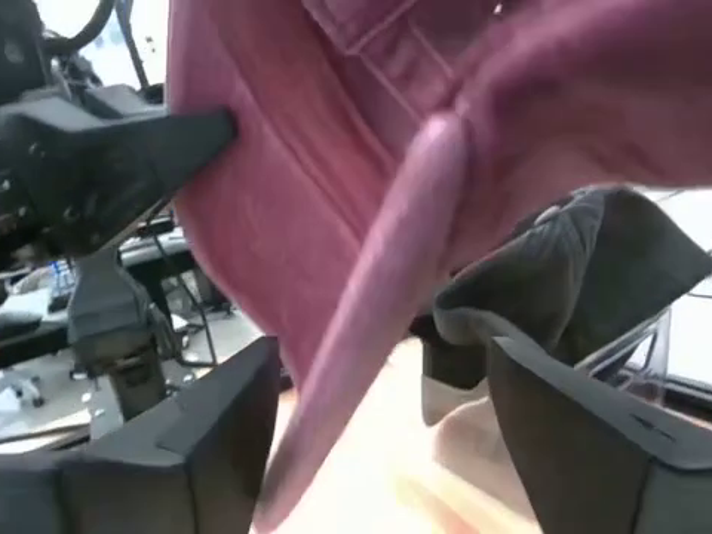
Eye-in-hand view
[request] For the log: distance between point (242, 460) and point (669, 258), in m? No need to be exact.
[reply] 0.33
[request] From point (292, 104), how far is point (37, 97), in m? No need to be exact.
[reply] 0.13
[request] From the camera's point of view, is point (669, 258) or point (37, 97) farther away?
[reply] point (669, 258)
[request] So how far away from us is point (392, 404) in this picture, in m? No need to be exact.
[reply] 0.49
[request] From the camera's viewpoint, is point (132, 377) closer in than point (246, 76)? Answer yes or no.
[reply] No.
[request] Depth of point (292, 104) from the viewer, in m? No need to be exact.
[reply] 0.16
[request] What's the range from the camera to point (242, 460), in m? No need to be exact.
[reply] 0.08
